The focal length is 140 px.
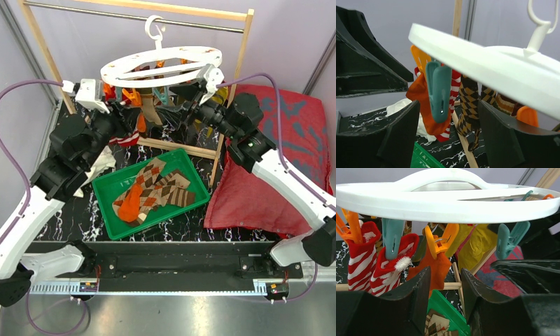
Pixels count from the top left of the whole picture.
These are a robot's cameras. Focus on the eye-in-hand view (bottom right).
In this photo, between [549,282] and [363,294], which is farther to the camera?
[549,282]

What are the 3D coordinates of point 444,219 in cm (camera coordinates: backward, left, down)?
(-8.9, 0.3, -2.2)

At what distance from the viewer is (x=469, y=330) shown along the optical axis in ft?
0.298

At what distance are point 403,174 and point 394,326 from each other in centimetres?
57.1

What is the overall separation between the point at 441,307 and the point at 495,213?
512mm

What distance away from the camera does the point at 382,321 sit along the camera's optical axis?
44 millimetres

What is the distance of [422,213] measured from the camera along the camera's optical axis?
8.8 centimetres

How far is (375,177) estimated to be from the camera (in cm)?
46.9

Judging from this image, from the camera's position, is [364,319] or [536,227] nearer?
[364,319]

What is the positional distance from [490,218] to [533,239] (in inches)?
6.43

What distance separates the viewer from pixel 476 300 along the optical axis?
7.2 cm

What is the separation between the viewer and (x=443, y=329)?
1.618 feet

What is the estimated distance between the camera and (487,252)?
0.452 meters

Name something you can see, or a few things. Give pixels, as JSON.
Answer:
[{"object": "orange sock", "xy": [437, 268]}, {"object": "orange clip", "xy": [441, 239]}]

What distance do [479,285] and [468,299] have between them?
0.50 inches

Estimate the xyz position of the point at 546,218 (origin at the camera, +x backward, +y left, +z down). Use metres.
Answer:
(-0.184, -0.133, -0.047)

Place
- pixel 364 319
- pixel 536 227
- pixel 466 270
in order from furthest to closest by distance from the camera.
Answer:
pixel 536 227
pixel 466 270
pixel 364 319

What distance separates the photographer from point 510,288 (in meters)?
0.528
